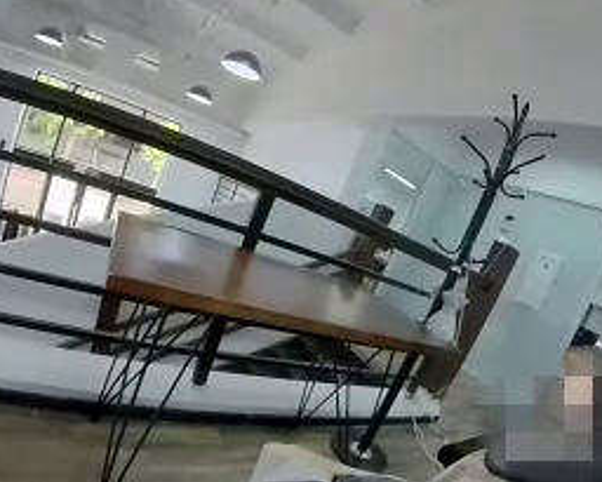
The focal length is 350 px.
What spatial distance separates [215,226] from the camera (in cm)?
122.5

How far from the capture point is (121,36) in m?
5.133

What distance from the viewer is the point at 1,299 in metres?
1.044

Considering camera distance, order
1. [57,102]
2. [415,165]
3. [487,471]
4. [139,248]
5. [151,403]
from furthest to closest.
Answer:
[415,165] → [151,403] → [57,102] → [139,248] → [487,471]

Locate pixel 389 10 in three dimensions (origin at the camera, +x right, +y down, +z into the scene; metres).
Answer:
(0.957, -2.685, 3.772)

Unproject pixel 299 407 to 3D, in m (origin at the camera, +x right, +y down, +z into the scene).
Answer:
(-0.013, 0.746, 1.477)

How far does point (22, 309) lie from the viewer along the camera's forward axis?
1088mm

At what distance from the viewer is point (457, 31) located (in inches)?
115.82

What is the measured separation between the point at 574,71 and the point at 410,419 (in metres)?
2.488

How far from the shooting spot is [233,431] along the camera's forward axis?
4.176ft

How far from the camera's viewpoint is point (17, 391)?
920 millimetres

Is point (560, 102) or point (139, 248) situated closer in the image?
point (139, 248)

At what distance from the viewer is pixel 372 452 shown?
1.438 metres

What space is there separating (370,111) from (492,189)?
267.1 cm

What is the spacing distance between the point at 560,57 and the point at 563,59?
32 millimetres

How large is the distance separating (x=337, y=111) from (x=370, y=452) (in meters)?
3.754

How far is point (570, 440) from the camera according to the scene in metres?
0.133

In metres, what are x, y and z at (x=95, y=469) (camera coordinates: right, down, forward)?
(-0.629, 0.649, 0.846)

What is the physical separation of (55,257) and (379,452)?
1609 millimetres

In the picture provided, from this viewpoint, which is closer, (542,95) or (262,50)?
(542,95)

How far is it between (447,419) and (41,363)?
234.5 centimetres

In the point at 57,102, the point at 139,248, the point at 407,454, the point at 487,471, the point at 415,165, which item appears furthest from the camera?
the point at 415,165

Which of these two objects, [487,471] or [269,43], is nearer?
[487,471]
